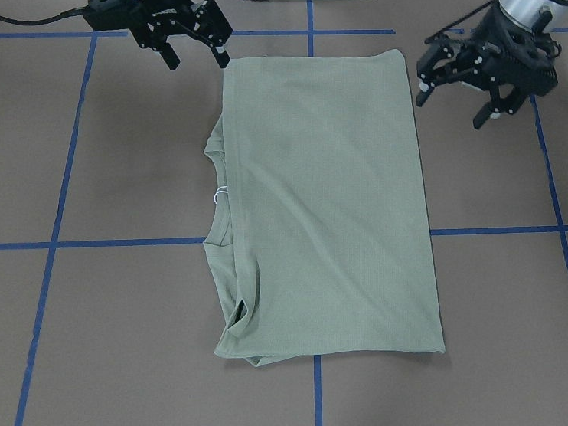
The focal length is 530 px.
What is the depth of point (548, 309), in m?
0.81
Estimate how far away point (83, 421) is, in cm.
71.2
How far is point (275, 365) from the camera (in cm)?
75.2
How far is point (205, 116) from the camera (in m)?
0.92
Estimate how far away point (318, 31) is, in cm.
100.4
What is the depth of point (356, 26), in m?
1.01
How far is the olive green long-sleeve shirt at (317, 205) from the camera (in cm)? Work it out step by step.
Opposite edges: (208, 213), (426, 197)
True size ≈ 35.0 cm
Apparent size = √((426 - 208)² + (213 - 197)²) = 219 px
Distance from the camera = focal length · true size / apparent size = 530 · 35.0 / 219 = 84.7 cm
